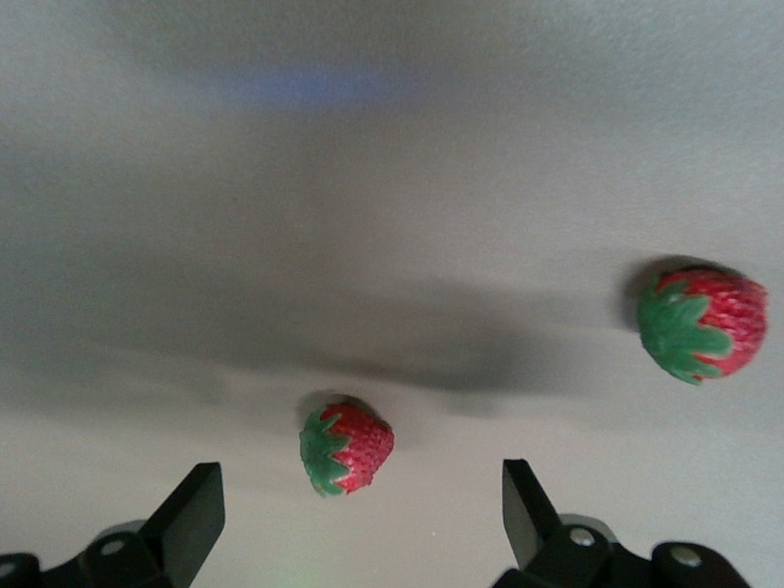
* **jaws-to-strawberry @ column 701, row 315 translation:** 91 mm to the right; 59 mm up; 35 mm back.
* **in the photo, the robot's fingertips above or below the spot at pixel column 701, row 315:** Below.
